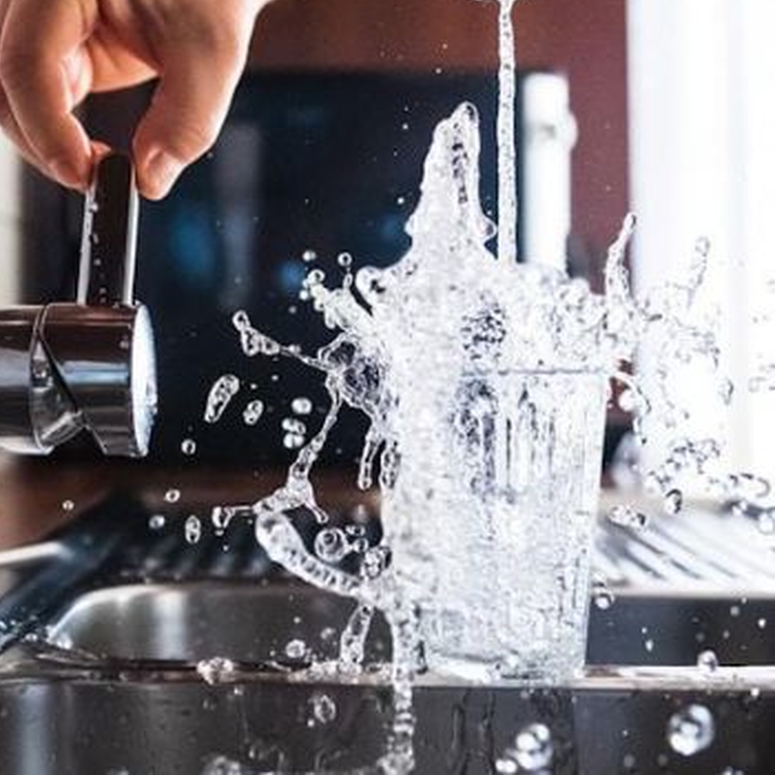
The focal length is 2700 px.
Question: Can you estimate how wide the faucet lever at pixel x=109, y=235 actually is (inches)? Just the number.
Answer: 0.7

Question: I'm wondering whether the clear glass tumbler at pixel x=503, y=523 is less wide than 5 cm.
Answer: No

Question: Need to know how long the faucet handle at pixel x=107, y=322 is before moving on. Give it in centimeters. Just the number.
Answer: 9.9

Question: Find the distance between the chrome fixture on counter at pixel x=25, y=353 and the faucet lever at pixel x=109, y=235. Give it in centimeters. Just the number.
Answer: 8.5

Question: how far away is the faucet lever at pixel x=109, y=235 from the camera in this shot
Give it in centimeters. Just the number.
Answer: 95.8

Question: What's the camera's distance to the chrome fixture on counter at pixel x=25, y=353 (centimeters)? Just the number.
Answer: 88.6

